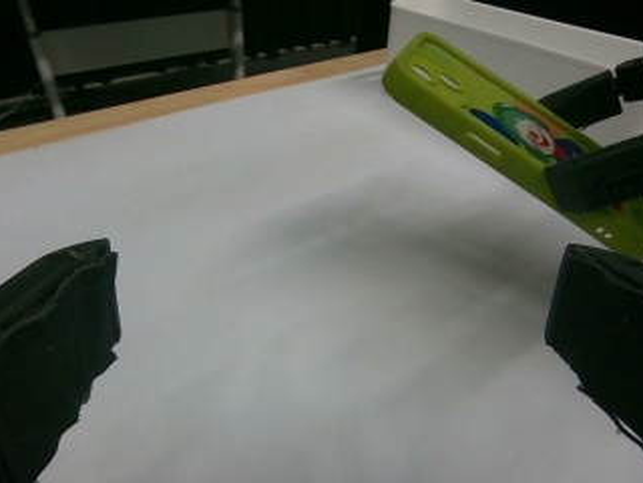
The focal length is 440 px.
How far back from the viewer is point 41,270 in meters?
0.071

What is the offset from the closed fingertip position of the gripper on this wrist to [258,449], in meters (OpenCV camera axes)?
(-0.030, 0.086, 0.080)

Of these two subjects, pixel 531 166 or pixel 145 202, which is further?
pixel 145 202

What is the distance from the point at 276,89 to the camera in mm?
513

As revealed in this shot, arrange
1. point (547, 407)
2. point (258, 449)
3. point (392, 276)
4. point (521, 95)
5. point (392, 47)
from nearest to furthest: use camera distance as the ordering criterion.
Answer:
point (258, 449)
point (547, 407)
point (521, 95)
point (392, 276)
point (392, 47)

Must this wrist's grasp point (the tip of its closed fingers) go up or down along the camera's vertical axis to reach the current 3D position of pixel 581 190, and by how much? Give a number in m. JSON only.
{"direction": "up", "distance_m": 0.029}

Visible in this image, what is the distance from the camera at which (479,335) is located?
0.256 m

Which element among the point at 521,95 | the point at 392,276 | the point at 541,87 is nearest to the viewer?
the point at 521,95

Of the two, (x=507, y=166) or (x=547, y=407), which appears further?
(x=547, y=407)

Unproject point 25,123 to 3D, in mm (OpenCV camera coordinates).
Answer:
(-1188, -472, 1663)

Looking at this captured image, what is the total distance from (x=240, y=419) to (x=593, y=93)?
9.80 inches

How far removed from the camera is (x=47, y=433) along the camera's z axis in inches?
2.54

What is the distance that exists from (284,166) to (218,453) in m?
0.248

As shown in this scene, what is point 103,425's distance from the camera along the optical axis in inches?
7.67

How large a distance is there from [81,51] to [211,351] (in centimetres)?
167.6

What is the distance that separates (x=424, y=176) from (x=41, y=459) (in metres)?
0.357

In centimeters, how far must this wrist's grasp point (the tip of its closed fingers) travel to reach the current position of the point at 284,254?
18.2

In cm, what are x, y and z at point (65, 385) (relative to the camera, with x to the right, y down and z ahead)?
(-4.2, 2.4, 6.9)

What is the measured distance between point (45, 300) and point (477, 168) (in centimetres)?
38.7

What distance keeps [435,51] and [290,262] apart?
0.150 meters

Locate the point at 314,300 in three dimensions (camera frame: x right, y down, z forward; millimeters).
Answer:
(-5, 36, 265)

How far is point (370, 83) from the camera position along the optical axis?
0.543 metres

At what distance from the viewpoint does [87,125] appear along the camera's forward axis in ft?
1.506

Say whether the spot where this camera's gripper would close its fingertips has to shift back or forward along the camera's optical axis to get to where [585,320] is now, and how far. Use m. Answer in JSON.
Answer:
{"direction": "back", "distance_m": 0.031}

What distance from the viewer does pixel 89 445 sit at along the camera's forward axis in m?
0.187

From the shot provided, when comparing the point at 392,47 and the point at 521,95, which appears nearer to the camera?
the point at 521,95

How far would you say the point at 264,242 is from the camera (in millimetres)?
302
